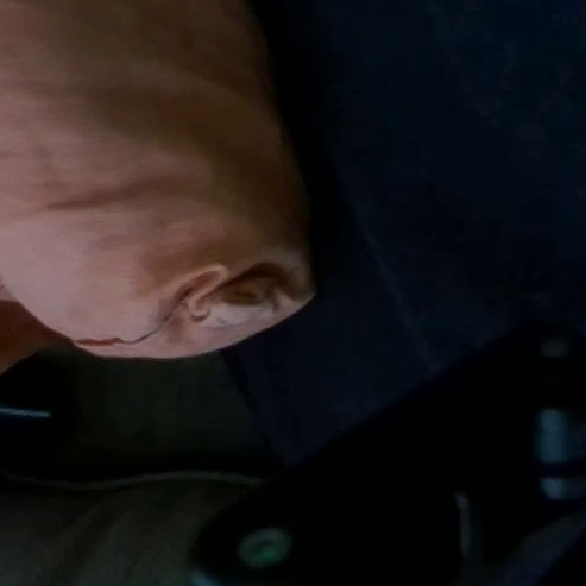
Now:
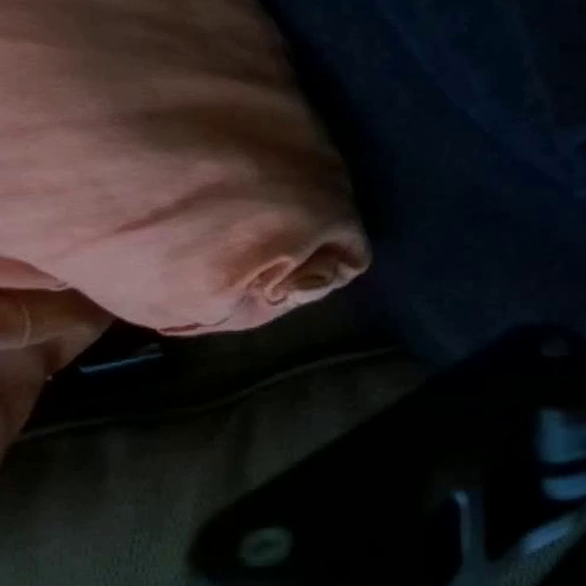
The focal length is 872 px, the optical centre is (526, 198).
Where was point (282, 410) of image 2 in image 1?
[139, 522]
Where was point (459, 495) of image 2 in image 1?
on the gripper
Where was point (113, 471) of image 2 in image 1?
out of view
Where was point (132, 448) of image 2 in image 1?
out of view
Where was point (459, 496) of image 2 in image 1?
on the gripper
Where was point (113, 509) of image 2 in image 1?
out of view
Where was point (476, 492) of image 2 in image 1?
on the gripper
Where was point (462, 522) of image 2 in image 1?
on the gripper
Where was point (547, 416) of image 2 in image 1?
on the gripper
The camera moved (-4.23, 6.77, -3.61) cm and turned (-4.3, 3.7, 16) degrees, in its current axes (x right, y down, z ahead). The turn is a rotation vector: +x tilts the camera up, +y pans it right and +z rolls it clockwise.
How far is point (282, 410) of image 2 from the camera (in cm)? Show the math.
Same point in image 1: (139, 522)
Lens distortion: small
Without the rotation = (139, 522) rotated by (4.3, -3.7, -16) degrees = (179, 558)
Parallax in y = 558 - 410 = 148 px
Pixels from centre = 558 - 198 = 360 px
Depth = (focal length * move down - pixels from centre * move ahead) / parallax = (872 * 6.77 - 360 * (-3.61)) / 148 = (5903.44 - (-1299.6)) / 148 = 7203.04 / 148 = 48.7 cm
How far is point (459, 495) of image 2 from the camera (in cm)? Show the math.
Same point in image 1: it moves with the camera, so can't triangulate
Depth by eye ~ 10.0 cm
